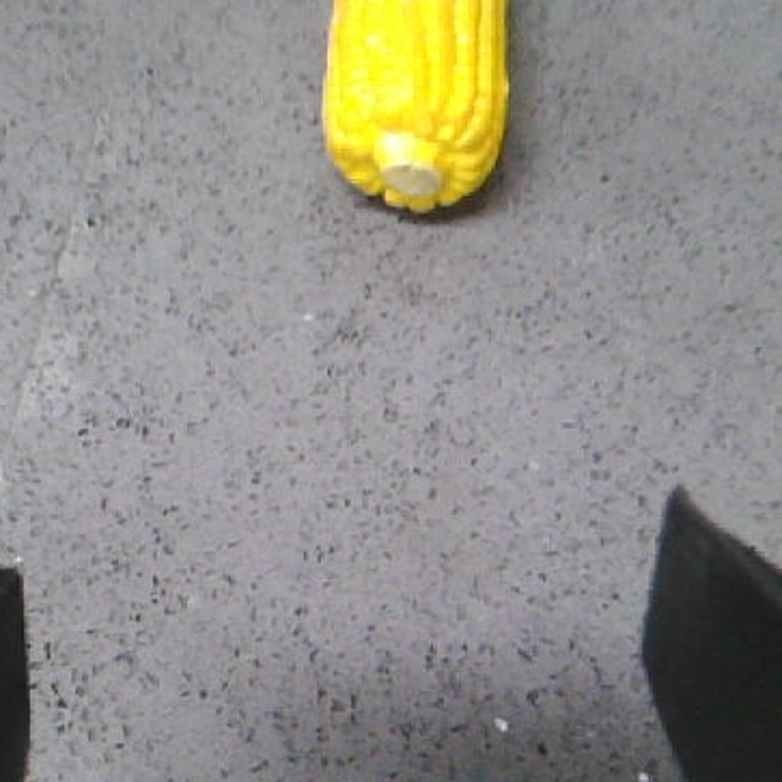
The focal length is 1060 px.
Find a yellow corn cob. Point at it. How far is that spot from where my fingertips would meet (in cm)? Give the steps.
Where the fingertips would meet: at (336, 610), depth ≈ 11.7 cm
Yellow corn cob: at (414, 106), depth ≈ 27.6 cm
Ahead = object depth − fingertip depth = 27.6 − 11.7 = 15.9 cm
Right of the fingertips ≈ 2.4 cm
Down from the fingertips ≈ -8.7 cm
Straight-line distance = √(ahead² + right² + down²) = √(15.9² + 2.4² + (-8.7)²) = 18.3 cm
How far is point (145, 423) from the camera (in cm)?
27.7
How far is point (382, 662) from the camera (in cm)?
24.6
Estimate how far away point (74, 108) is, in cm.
33.3
